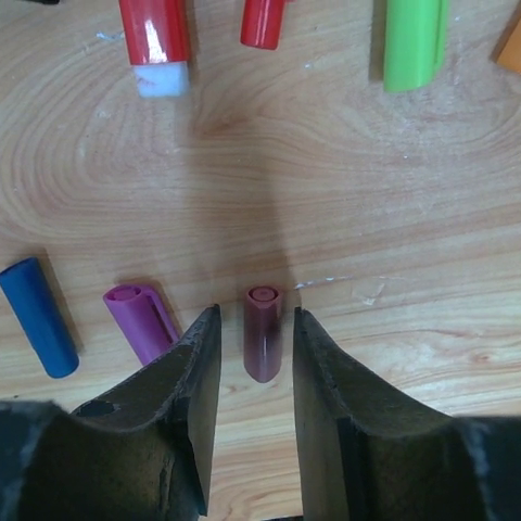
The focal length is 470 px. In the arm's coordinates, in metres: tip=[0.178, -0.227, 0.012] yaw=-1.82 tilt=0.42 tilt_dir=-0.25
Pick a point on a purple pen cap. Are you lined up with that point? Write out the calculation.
Purple pen cap: pixel (134, 303)
Spot straight below the gripper: (258, 319)
Error right in the picture ≈ -0.037 m
Error up in the picture ≈ 0.009 m
Picture right, in the arm's axes = (cos(yaw), sin(yaw)) = (cos(-1.82), sin(-1.82)) = (-0.247, -0.969)
Picture up, in the arm's axes = (-sin(yaw), cos(yaw)) = (0.969, -0.247)
Move = error right × picture right + error up × picture up = -0.037 × (-0.247, -0.969) + 0.009 × (0.969, -0.247) = (0.018, 0.034) m
Goal = tip + move = (0.178, -0.227) + (0.018, 0.034) = (0.196, -0.193) m
Length of the move = √(0.018² + 0.034²) = 0.038 m
Lined up (within 0.02 m)? 0.038 ≥ 0.02, so no
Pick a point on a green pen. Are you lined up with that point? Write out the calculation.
Green pen: pixel (424, 40)
Spot straight below the gripper: (258, 319)
Error right in the picture ≈ 0.037 m
Error up in the picture ≈ 0.082 m
Picture right, in the arm's axes = (cos(yaw), sin(yaw)) = (cos(-1.82), sin(-1.82)) = (-0.247, -0.969)
Picture up, in the arm's axes = (-sin(yaw), cos(yaw)) = (0.969, -0.247)
Move = error right × picture right + error up × picture up = 0.037 × (-0.247, -0.969) + 0.082 × (0.969, -0.247) = (0.070, -0.056) m
Goal = tip + move = (0.178, -0.227) + (0.070, -0.056) = (0.248, -0.283) m
Length of the move = √(0.070² + (-0.056)²) = 0.090 m
Lined up (within 0.02 m)? 0.090 ≥ 0.02, so no
